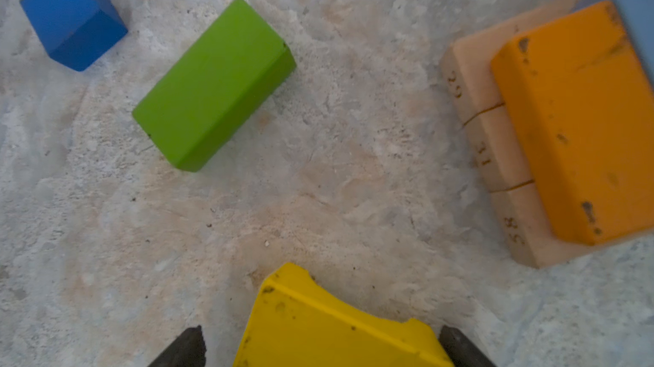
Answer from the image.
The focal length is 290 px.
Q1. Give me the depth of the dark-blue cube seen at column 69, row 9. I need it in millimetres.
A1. About 120 mm from the camera.

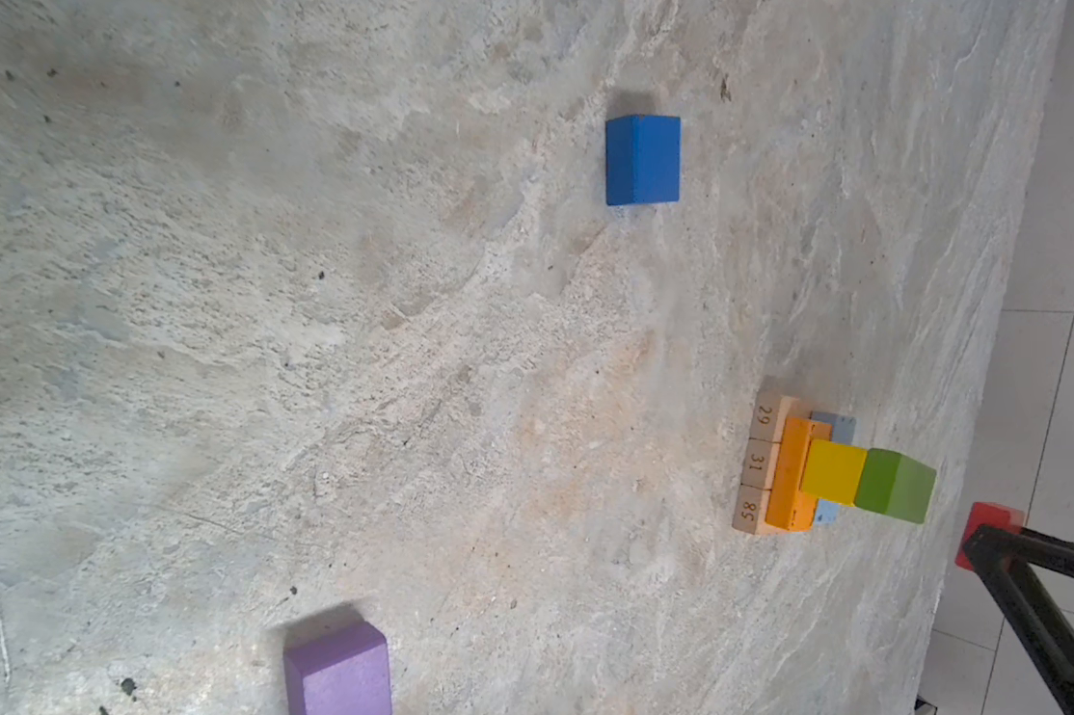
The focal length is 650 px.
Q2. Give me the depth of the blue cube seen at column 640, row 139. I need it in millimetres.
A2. About 247 mm from the camera.

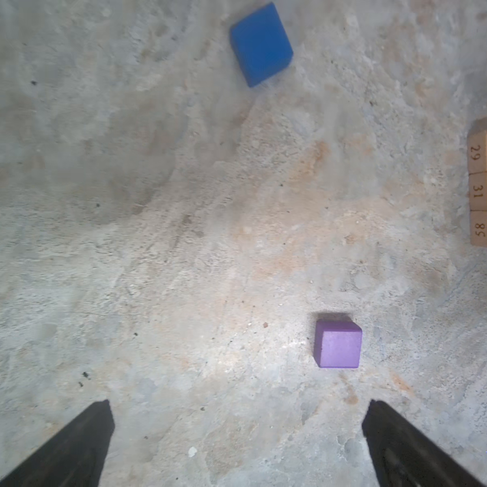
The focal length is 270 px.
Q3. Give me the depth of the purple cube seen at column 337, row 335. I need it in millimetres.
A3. About 203 mm from the camera.

